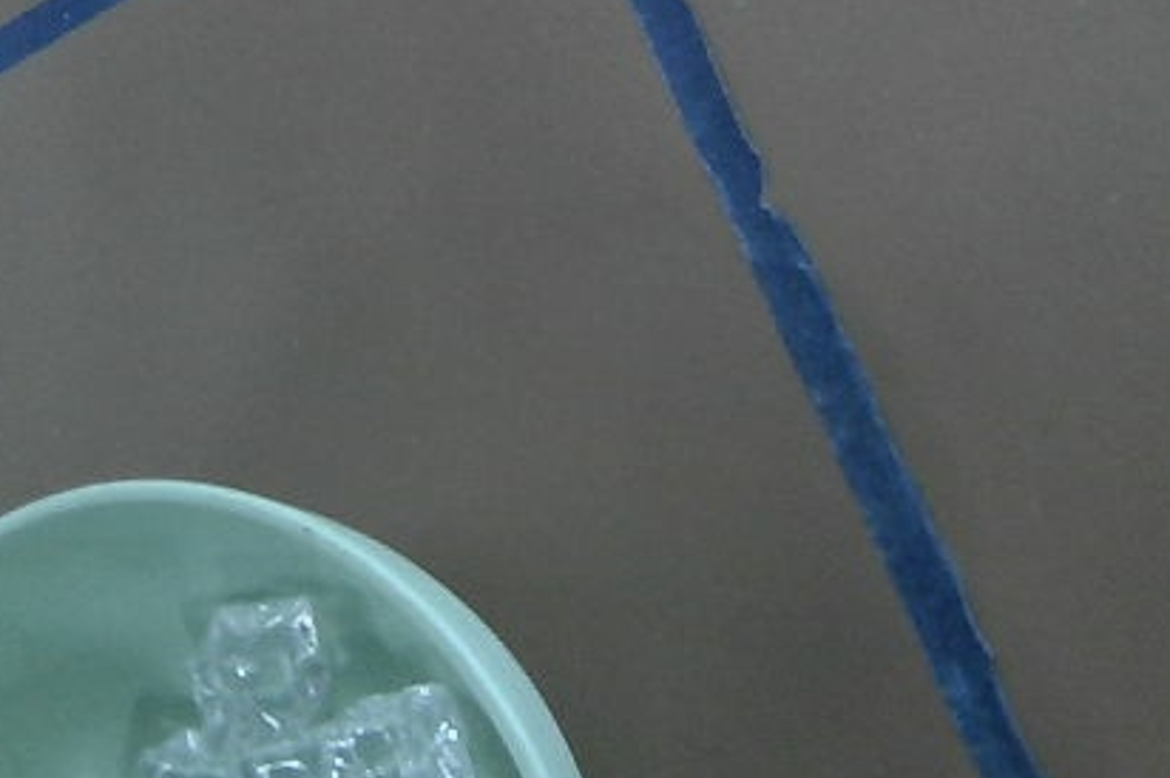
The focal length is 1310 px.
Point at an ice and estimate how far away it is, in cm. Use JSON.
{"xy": [257, 671], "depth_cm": 23.2}
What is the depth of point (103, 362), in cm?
26.8
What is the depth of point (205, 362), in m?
0.260
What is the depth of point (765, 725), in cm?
21.7
